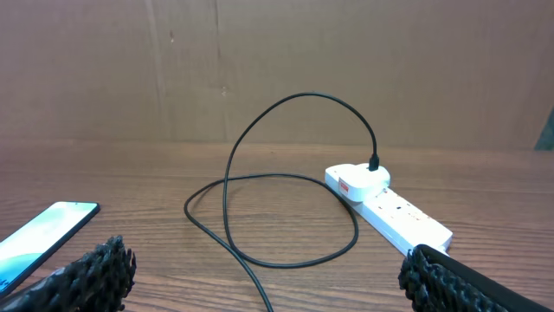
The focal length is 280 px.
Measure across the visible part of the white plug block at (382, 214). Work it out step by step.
Real size ≈ 5.7 cm
Edges: (372, 226), (399, 196)
Size in the image = √((399 - 372)² + (226 - 196)²) = 40 px
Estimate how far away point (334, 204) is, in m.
0.425
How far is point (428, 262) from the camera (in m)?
0.085
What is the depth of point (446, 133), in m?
0.588
